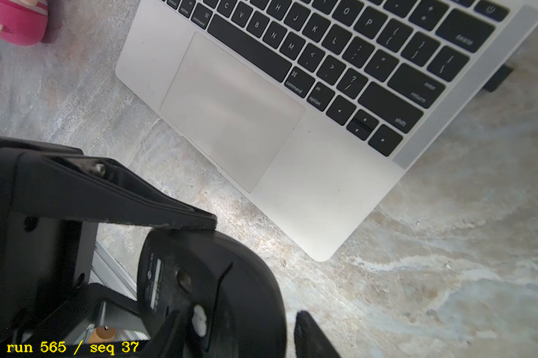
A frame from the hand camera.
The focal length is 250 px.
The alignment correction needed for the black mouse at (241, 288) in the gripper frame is 0.0 inches left and 0.8 inches up.
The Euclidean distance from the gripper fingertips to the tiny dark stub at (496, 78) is 8.4 inches.
